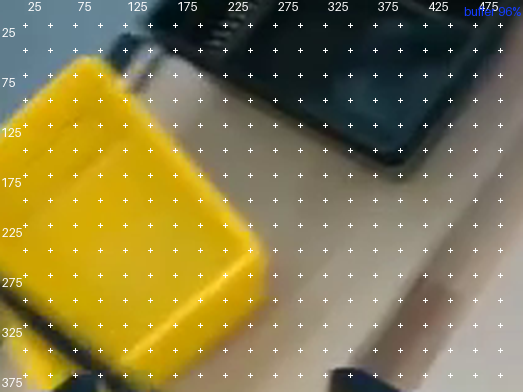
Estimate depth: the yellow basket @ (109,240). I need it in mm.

430

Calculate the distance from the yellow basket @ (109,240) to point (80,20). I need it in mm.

1464

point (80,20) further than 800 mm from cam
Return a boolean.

true

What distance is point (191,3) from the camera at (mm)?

429

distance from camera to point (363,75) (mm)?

423

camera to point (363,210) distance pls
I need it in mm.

457

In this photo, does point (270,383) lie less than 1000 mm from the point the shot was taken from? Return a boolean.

true

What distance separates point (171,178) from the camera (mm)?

429

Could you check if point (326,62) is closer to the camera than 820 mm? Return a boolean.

true

